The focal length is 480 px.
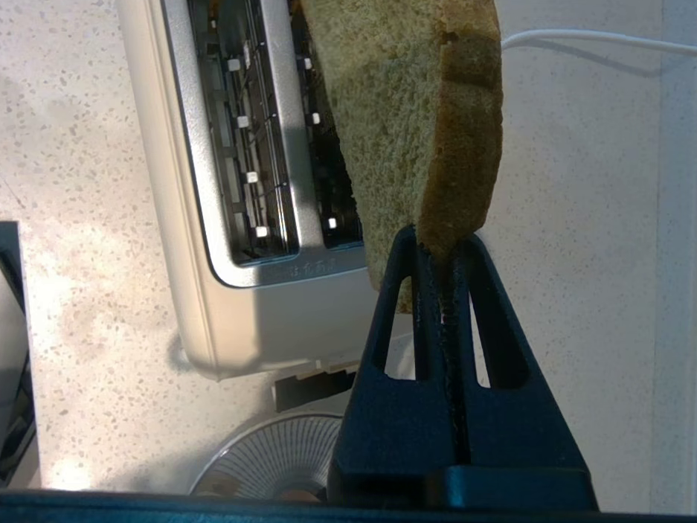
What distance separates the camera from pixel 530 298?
0.464m

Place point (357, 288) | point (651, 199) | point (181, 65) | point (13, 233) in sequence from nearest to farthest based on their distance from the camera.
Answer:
point (181, 65) < point (357, 288) < point (13, 233) < point (651, 199)

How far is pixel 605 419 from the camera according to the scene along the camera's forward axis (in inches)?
20.05

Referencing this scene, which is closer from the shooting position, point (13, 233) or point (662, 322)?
point (13, 233)

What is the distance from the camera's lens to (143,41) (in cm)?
19.7

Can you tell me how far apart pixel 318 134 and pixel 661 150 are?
46.1cm

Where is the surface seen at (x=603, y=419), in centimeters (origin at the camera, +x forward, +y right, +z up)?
(50.9, 28.3, -17.6)

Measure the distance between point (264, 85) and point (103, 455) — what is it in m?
0.296

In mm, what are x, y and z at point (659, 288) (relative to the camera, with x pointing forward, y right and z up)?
(515, 352, -30)

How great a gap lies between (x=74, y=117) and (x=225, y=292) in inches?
8.35

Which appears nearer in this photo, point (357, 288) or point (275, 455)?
point (357, 288)

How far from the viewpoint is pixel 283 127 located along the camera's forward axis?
21.1 centimetres

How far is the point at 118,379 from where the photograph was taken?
0.356 meters

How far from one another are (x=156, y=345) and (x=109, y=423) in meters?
0.063

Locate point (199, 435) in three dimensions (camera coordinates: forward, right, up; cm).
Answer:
(37.5, -11.3, -13.2)

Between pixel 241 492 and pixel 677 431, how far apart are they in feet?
1.567

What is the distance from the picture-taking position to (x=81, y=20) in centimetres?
33.2

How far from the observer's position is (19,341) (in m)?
0.894

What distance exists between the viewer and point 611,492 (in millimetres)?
522

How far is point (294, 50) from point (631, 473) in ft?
1.911

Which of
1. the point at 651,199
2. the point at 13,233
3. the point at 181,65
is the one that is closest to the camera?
the point at 181,65

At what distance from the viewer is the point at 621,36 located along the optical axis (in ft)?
1.531

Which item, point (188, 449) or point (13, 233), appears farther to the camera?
point (188, 449)
